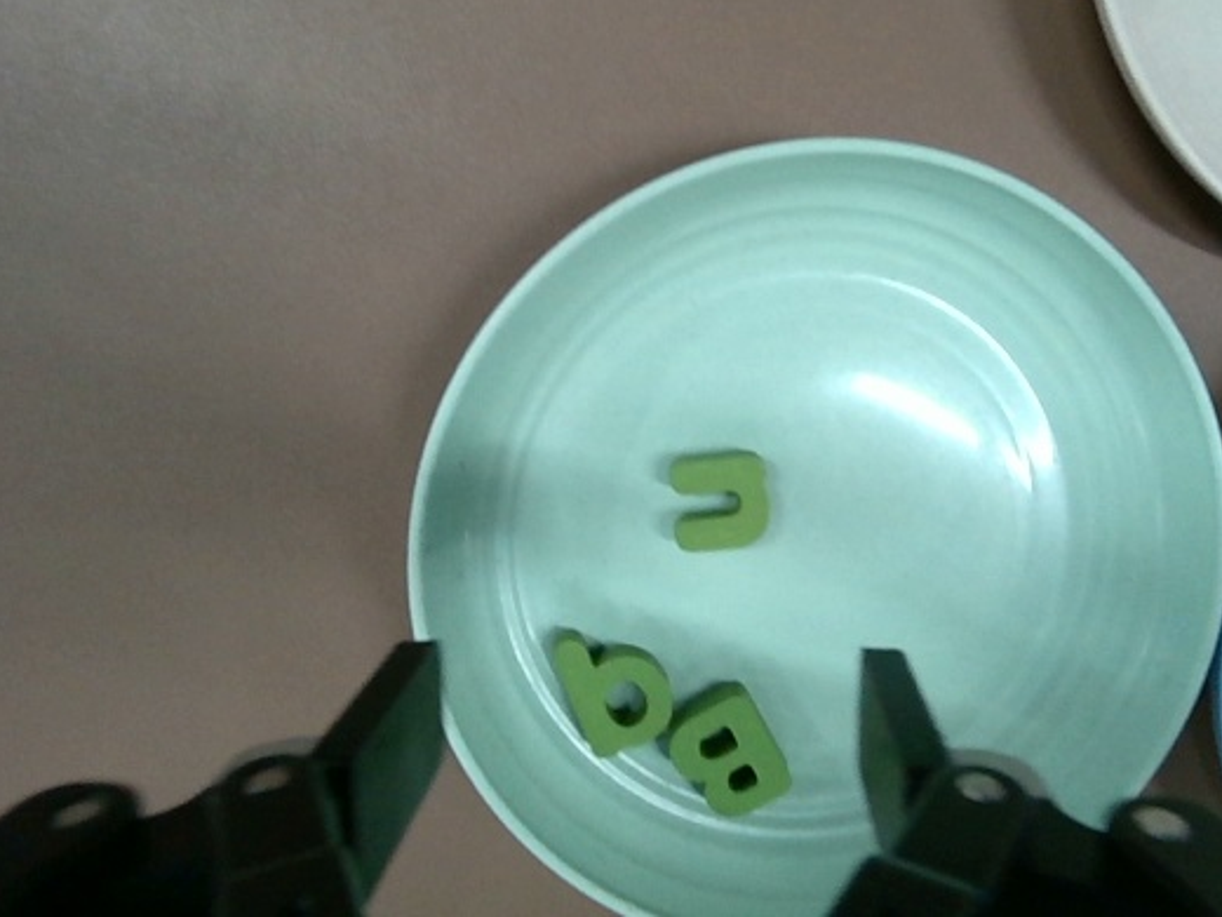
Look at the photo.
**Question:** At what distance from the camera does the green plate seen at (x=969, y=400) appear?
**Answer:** 24 cm

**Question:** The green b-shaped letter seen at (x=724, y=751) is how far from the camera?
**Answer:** 23 cm

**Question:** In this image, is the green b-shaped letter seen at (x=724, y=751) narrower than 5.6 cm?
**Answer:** Yes

